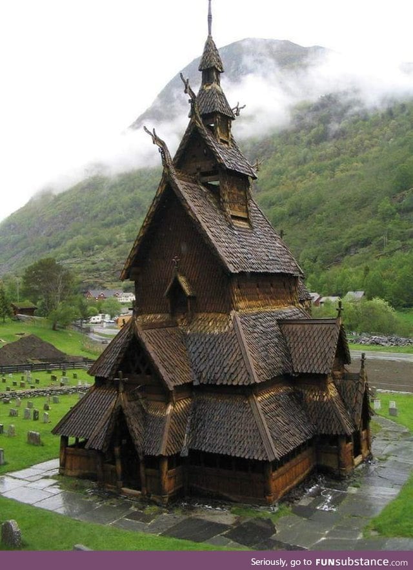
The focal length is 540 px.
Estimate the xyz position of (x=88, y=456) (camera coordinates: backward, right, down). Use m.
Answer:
(-19.14, -4.20, 6.09)

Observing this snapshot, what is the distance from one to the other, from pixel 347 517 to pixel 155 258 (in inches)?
441

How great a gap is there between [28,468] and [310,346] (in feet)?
39.3

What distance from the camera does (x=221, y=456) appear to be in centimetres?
1742

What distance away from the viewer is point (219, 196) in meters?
21.8

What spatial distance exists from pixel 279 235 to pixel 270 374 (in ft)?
33.6

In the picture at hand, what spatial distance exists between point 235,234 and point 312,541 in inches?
441

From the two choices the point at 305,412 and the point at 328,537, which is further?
the point at 305,412

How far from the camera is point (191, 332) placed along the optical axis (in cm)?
1944

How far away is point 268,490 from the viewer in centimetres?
1639

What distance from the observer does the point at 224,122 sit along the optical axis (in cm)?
2283

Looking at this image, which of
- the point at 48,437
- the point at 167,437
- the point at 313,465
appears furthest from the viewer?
the point at 48,437

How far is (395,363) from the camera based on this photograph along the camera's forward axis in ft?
195

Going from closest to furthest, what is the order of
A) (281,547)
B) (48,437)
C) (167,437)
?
(281,547) < (167,437) < (48,437)

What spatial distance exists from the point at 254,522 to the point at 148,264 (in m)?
10.2

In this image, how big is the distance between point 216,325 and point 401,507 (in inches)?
320

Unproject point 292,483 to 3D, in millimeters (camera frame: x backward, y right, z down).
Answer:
(-17922, 2863, 6585)

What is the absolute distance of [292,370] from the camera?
64.6 ft

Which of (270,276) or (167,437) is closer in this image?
(167,437)

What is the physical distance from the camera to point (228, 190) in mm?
21625

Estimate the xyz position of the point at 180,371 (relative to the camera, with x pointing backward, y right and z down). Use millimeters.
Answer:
(-18047, -875, 2894)

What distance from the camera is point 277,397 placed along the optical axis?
18750mm
